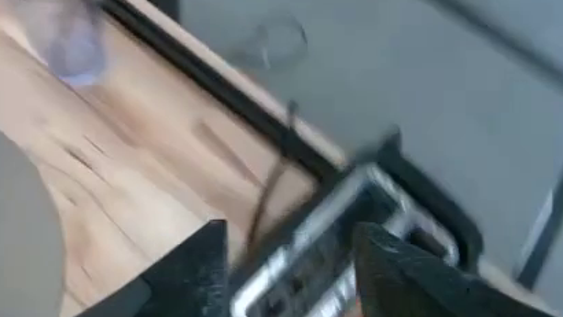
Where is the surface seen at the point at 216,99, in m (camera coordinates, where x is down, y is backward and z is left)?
(-0.067, -0.503, 0.075)

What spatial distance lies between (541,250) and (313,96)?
35.40 inches

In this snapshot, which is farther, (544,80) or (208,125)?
(544,80)

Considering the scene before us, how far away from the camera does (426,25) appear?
180.6 cm

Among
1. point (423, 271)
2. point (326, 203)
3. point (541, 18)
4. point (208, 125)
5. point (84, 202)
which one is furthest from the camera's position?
point (541, 18)

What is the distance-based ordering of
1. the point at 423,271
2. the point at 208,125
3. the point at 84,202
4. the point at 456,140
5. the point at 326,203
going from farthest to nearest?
the point at 456,140, the point at 208,125, the point at 84,202, the point at 326,203, the point at 423,271

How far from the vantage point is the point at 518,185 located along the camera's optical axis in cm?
158.7

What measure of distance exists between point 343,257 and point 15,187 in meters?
0.325

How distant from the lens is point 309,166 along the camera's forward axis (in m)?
0.484

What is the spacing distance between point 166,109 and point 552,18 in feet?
6.644

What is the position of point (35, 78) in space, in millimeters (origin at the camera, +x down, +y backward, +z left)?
(-87, -467, 268)

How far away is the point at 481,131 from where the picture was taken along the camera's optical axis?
5.412 ft

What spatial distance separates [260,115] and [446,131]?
50.33 inches

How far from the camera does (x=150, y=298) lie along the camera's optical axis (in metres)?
0.067

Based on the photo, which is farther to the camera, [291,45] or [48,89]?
[291,45]

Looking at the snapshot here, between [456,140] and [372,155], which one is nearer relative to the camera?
[372,155]

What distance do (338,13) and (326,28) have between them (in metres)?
0.096

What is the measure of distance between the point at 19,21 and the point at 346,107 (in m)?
1.197

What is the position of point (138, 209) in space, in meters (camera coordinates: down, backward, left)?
(0.051, -0.437, 0.144)

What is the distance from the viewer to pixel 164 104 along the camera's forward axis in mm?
487

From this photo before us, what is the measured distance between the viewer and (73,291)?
1.297 ft

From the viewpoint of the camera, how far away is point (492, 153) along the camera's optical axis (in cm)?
162.0

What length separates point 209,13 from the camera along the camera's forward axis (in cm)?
160.9
